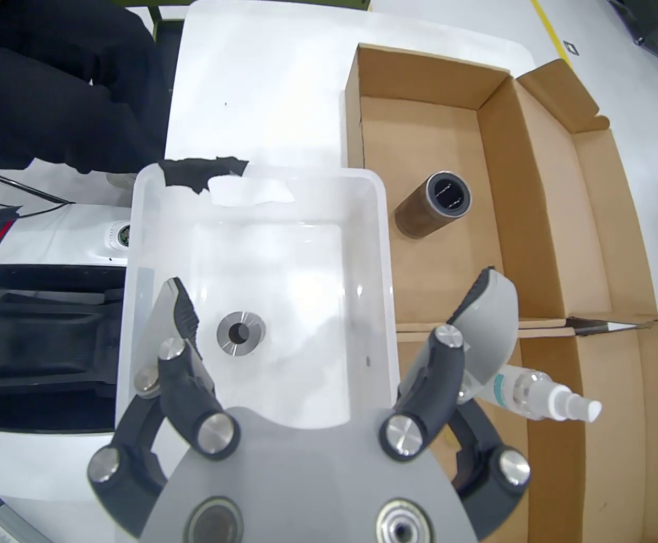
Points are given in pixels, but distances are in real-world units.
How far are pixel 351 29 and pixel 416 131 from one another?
197 millimetres

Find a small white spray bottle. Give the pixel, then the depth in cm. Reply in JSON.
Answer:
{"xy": [540, 397], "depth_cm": 18.8}

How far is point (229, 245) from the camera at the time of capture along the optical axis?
0.276 meters

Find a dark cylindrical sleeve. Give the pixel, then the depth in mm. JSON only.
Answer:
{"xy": [434, 203], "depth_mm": 241}

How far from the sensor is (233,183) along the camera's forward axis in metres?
0.205

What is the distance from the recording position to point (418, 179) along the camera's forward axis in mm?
323

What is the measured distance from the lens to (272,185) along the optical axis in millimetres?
212

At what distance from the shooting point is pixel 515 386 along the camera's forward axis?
210 mm

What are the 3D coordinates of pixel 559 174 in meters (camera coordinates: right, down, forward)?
(0.300, -0.126, 0.308)

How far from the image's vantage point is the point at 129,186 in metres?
0.745

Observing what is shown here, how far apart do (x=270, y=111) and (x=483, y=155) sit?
0.302 metres

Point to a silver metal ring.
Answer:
(240, 333)

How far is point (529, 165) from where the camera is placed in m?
0.285

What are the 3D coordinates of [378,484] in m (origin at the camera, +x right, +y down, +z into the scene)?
(0.010, 0.044, 0.052)

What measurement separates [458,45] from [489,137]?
0.620 feet

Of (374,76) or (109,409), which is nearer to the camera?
(374,76)

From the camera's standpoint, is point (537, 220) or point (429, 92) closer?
point (537, 220)

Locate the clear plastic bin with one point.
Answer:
[362, 194]

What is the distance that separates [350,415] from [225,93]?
418 mm

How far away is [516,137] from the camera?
0.979 feet

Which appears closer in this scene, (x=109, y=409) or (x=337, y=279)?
(x=337, y=279)
